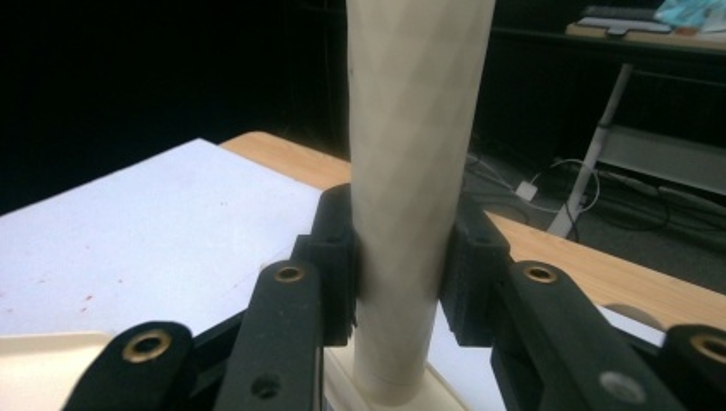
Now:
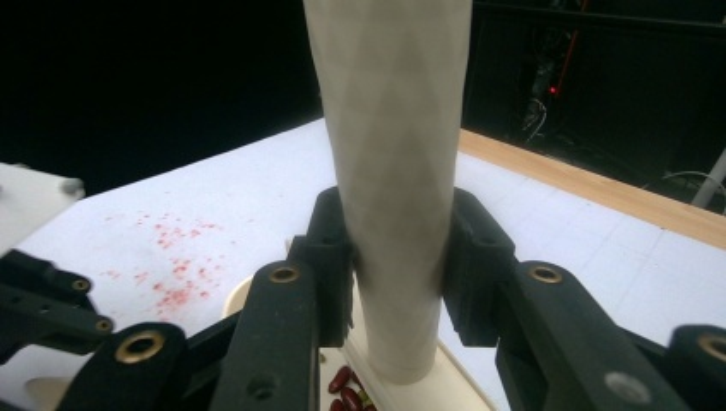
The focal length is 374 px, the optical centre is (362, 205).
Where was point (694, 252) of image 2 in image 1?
hidden
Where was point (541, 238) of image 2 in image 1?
hidden
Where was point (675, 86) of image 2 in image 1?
[551, 82]
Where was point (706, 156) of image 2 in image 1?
[581, 143]
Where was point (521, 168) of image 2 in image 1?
hidden
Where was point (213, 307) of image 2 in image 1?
out of view
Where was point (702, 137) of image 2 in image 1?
[576, 128]
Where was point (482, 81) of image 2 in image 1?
hidden
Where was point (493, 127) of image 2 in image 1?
hidden
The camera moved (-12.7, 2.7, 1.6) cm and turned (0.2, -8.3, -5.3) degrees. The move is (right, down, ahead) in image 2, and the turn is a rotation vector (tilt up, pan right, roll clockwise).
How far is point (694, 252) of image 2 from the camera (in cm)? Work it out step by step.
Same point in image 1: hidden, so can't triangulate
Depth by eye ≈ 28.6 cm
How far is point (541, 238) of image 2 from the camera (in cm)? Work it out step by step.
Same point in image 1: hidden, so can't triangulate
Depth by eye ≈ 30.2 cm
